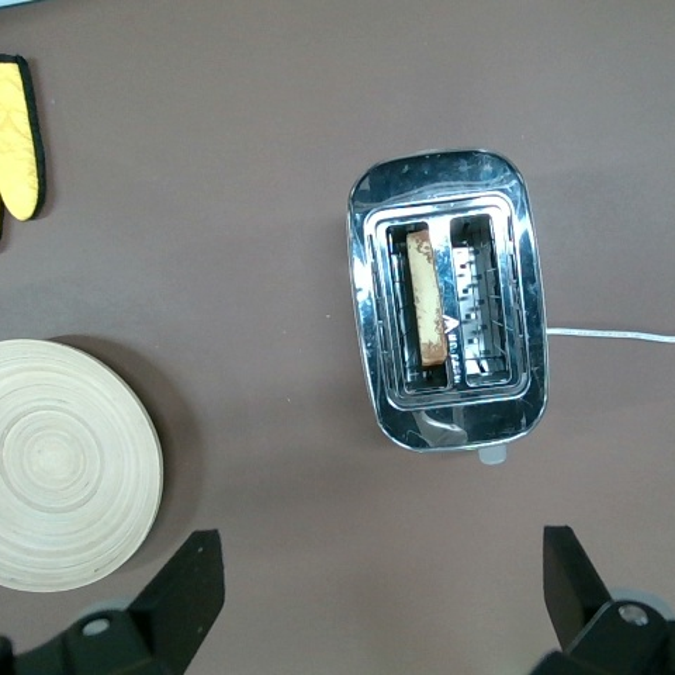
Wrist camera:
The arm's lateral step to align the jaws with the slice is 0.014 m to the right.
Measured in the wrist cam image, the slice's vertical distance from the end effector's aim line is 0.060 m up.
